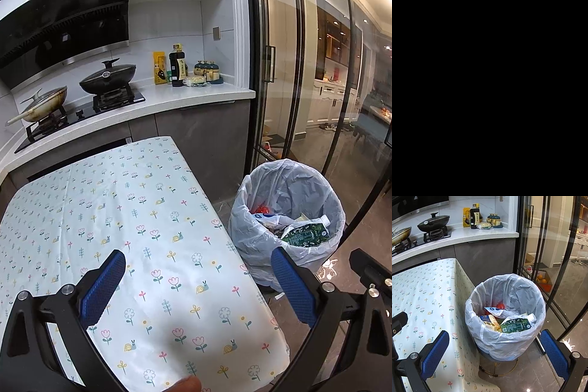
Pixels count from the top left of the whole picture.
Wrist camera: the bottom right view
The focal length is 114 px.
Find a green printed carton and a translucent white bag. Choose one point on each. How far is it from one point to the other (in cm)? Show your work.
Green printed carton: pixel (516, 324), depth: about 38.7 cm
Translucent white bag: pixel (513, 290), depth: about 47.6 cm
Gap in the image plane: about 12.5 cm
Depth gap = 47.6 - 38.7 = 8.9 cm
Total distance = sqrt(gap in the image plane^2 + depth gap^2) = sqrt(12.5^2 + 8.9^2) = 15.3 cm
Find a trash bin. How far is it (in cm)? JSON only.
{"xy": [505, 347], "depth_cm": 29.2}
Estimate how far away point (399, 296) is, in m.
0.384
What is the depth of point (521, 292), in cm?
45.5
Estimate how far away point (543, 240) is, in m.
0.642
